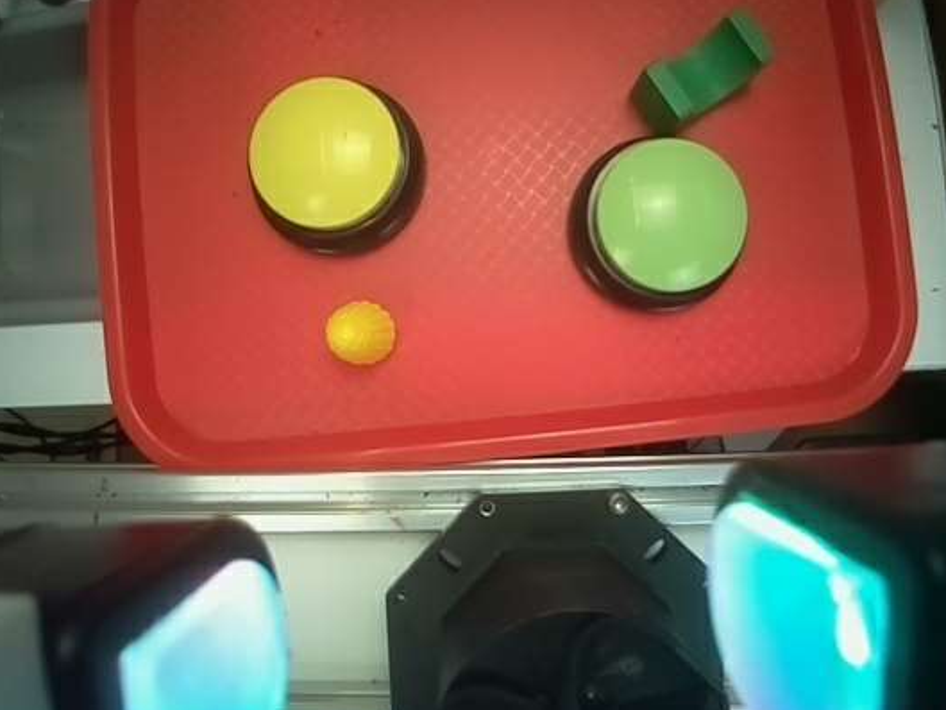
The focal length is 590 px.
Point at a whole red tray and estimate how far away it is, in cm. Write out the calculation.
Location: (498, 422)
Endpoints: (95, 192), (897, 168)
Apparent size = sqrt((897 - 95)^2 + (192 - 168)^2) = 802 px
Real size ≈ 41.7 cm
Distance from the camera = focal length * real size / apparent size = 590 * 41.7 / 802 = 30.7 cm
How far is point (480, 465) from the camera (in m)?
0.291
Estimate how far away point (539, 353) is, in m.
0.302
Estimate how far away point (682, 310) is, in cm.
30.4
